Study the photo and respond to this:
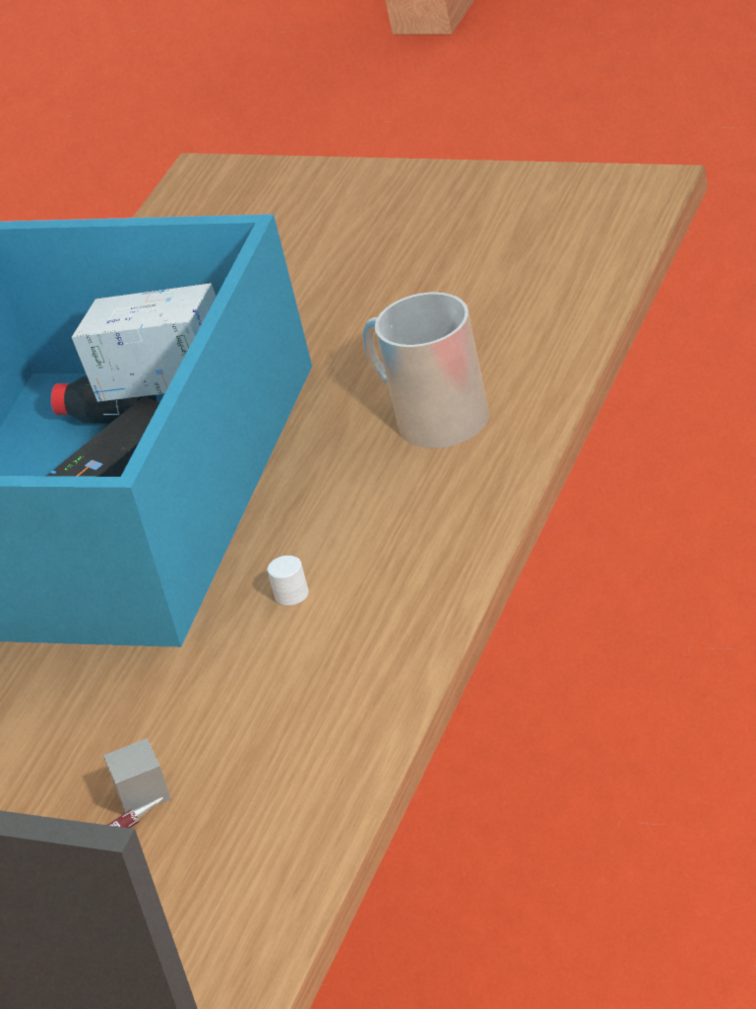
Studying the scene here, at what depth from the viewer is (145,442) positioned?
84.83 inches

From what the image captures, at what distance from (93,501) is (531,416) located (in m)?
0.447

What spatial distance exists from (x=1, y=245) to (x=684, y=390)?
1386mm

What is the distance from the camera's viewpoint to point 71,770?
2114 mm

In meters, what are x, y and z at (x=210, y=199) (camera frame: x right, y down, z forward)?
(-0.177, -0.322, 2.792)

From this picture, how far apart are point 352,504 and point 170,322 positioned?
0.771ft

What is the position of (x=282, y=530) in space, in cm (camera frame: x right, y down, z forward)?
(-8.4, 2.3, 231.1)

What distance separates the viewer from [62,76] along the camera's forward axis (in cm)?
476.1

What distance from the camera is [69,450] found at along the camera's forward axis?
246.7 centimetres

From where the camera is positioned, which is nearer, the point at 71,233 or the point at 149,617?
the point at 149,617

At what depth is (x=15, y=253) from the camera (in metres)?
2.495

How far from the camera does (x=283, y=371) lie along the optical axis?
2433 millimetres

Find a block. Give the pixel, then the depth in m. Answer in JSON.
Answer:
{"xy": [137, 775], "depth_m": 2.039}

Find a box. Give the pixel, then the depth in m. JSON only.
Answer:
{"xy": [140, 339], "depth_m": 2.385}

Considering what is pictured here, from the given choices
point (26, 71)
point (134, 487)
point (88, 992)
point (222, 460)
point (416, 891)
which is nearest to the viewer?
point (88, 992)

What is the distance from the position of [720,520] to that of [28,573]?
4.603 feet

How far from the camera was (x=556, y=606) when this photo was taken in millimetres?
3328

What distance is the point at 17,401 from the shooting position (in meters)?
2.551

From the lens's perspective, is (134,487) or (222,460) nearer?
(134,487)
